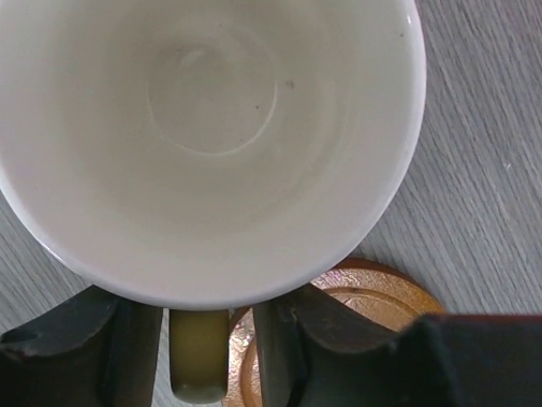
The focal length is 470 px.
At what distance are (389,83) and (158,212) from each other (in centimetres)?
5.1

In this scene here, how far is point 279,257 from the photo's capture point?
0.090 m

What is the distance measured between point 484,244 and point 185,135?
0.511ft

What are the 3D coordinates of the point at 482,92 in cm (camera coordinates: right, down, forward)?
(8.4, -4.4, 19.6)

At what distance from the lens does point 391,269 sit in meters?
0.209

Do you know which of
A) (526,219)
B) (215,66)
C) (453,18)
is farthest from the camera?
(526,219)

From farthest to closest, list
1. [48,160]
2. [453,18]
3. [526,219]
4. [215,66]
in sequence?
[526,219] > [453,18] > [215,66] > [48,160]

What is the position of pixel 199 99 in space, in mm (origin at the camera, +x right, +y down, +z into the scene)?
(-17, -25, 110)

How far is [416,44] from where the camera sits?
0.272 ft

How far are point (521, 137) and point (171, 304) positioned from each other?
0.571 feet

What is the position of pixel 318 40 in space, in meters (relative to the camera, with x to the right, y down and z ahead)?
(0.009, -0.033, 0.096)

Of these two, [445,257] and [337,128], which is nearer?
[337,128]

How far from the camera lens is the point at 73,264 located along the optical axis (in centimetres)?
8.2

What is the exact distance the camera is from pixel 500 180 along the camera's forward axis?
8.13 inches

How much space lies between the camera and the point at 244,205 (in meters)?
0.099

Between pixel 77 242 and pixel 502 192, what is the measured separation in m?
0.183

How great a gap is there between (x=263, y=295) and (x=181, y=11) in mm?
63

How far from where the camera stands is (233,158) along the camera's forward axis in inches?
4.28

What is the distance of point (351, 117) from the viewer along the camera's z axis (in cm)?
9.3

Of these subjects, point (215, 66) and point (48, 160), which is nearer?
point (48, 160)

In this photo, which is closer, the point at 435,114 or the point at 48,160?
the point at 48,160

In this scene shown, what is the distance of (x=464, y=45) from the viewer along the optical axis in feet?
0.626

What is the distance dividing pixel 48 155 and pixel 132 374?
49 millimetres
